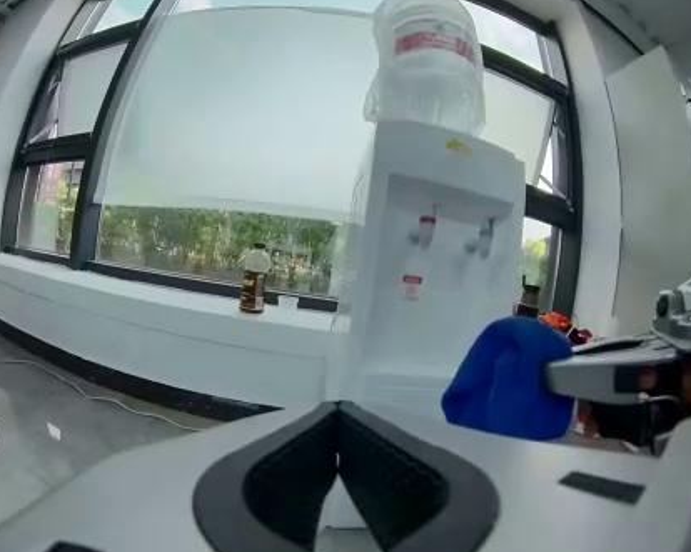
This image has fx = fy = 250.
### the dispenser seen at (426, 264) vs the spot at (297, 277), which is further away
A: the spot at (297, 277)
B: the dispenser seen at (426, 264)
A

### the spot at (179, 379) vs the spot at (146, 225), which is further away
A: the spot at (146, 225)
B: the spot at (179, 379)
A

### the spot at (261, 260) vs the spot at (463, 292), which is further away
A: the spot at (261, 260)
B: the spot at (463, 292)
A

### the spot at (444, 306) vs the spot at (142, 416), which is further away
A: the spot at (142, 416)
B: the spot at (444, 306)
A

